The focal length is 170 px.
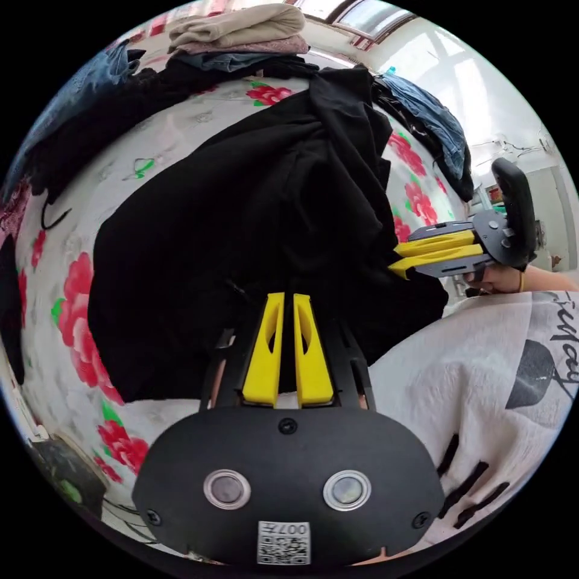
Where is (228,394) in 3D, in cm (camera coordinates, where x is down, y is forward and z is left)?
(4.1, 5.9, 2.5)

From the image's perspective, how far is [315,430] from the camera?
44 millimetres

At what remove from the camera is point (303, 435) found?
43 millimetres

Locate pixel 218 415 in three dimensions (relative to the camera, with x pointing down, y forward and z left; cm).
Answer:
(4.2, 4.7, 2.5)

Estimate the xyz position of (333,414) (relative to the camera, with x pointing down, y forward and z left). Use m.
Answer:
(0.041, 0.048, -0.014)

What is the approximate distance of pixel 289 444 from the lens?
0.131 feet

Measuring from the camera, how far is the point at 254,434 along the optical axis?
4.2 cm

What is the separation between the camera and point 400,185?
0.255 m

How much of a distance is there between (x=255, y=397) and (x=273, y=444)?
0.022 meters

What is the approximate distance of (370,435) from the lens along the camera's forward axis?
41mm

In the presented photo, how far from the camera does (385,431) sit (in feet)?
0.134

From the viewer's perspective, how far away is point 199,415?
45 millimetres

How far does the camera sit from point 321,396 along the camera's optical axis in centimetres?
6.0
